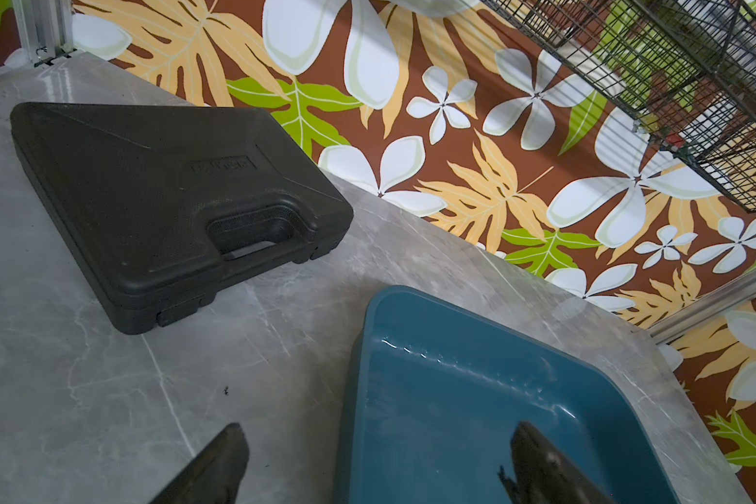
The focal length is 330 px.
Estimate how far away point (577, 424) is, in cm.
41.1
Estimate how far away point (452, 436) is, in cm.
31.8
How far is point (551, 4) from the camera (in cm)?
37.0
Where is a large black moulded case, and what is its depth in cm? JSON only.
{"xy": [168, 189], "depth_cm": 26.2}
